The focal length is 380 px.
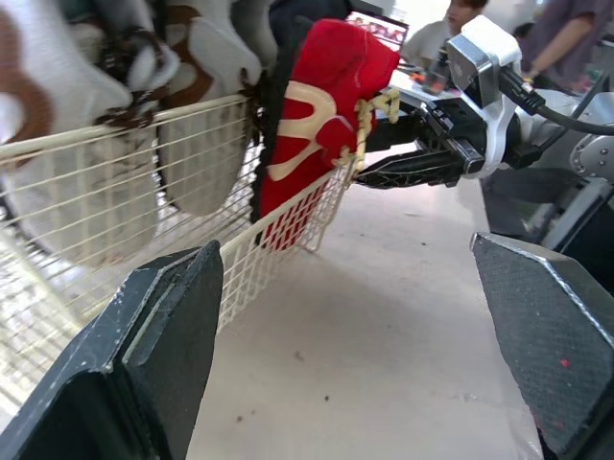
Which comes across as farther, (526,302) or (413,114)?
(413,114)

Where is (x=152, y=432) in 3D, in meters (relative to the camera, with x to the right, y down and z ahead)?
(-0.026, 0.034, 0.063)

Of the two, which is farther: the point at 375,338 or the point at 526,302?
the point at 375,338

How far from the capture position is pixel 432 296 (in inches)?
14.65

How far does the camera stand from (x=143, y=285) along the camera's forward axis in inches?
2.80

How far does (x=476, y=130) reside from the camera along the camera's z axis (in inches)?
11.01

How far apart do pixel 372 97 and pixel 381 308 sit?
0.186m

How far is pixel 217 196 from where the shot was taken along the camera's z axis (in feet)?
0.958

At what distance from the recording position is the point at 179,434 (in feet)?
0.229

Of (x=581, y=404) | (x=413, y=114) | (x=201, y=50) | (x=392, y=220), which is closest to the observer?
(x=581, y=404)

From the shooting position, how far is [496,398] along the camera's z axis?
28.7cm

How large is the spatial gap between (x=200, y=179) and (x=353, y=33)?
0.455 ft

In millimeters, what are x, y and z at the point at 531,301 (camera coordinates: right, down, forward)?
(46, 15, 77)

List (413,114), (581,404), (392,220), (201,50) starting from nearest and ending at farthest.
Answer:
(581,404) < (201,50) < (413,114) < (392,220)

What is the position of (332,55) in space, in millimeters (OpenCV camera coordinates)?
(13, -97, 210)

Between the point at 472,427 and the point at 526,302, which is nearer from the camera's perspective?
the point at 526,302

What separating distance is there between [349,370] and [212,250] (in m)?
0.209

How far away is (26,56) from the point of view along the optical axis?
14.1 centimetres

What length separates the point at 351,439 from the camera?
229 millimetres

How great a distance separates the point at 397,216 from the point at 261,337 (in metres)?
0.280

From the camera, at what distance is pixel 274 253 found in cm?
29.8

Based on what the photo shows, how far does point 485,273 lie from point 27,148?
16.7cm

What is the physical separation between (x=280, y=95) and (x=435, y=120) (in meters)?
0.131
